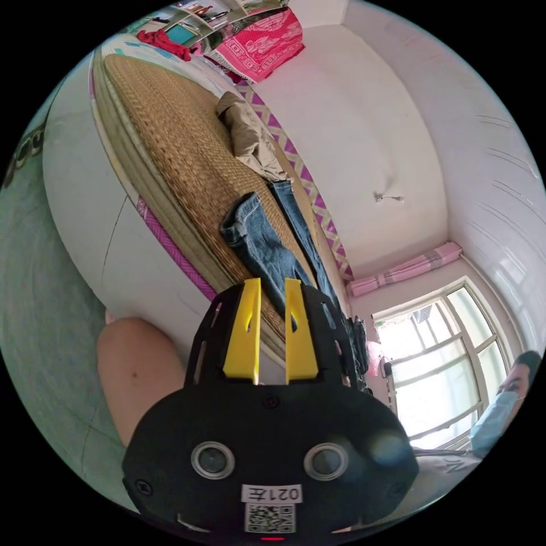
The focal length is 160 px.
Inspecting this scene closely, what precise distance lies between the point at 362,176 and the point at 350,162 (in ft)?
1.03

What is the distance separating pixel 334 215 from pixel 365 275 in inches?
63.20

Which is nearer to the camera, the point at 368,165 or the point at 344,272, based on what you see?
the point at 368,165

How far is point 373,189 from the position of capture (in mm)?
2254

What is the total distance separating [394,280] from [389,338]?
1.22m

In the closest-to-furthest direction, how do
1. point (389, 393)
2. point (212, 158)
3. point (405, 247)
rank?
point (212, 158)
point (389, 393)
point (405, 247)

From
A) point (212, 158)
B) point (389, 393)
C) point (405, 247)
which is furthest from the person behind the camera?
point (405, 247)

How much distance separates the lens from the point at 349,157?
2.03 meters

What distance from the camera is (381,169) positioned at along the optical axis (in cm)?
201.1

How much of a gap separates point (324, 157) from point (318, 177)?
367 mm

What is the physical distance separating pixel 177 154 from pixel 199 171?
5.7cm

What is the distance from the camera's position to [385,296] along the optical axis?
2786 mm

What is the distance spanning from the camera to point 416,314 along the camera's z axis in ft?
7.62

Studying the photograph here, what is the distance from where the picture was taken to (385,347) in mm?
2267

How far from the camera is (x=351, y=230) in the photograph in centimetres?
282.5

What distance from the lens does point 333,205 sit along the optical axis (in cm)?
258.6

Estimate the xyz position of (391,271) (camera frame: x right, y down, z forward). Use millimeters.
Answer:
(2471, -125, 2822)

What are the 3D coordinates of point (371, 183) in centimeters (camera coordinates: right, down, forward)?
(170.5, -164.8, 220.6)

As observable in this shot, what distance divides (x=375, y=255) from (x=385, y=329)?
1549mm

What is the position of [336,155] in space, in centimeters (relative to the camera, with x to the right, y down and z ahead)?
(104.1, -200.9, 205.7)

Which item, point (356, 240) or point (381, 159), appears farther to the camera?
point (356, 240)

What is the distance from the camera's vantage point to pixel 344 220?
2.73 metres

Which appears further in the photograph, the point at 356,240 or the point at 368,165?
the point at 356,240
